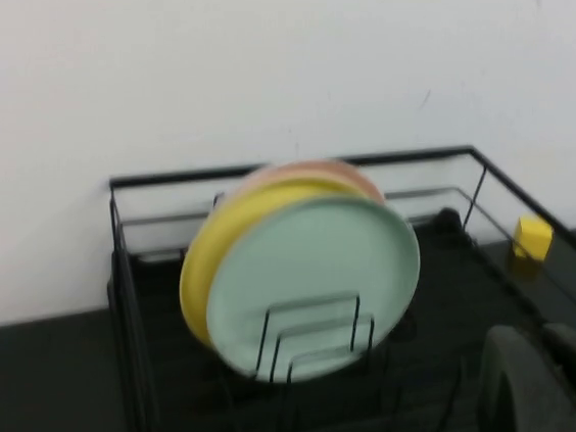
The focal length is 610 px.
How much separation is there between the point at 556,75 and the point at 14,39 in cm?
57.4

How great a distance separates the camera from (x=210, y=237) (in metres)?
0.52

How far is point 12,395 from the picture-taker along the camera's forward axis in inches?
22.29

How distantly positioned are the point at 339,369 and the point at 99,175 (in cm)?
30.2

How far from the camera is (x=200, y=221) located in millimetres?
685

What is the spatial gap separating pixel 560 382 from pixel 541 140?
746 millimetres

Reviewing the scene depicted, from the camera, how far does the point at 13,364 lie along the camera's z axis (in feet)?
1.96

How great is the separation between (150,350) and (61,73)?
270mm

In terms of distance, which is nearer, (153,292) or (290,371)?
(290,371)

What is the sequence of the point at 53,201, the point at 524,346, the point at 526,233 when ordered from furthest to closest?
the point at 526,233
the point at 53,201
the point at 524,346

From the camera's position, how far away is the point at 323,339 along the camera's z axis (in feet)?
1.94

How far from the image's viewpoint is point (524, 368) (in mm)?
93

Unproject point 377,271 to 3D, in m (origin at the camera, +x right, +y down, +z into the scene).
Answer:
(0.084, 0.052, 0.577)

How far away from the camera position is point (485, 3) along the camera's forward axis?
0.64 m

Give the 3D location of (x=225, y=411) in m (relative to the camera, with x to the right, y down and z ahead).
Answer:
(-0.055, 0.172, 0.547)

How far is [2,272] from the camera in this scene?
638 millimetres

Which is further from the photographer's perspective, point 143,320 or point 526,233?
point 526,233

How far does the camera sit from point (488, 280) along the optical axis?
0.73 metres

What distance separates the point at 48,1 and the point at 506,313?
55.1 cm

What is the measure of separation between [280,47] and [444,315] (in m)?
0.34

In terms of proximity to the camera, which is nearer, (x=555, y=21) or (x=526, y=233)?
(x=555, y=21)

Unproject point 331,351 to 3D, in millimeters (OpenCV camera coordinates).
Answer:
(42, 131, 594)

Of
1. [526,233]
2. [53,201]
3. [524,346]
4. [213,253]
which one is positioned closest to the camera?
[524,346]
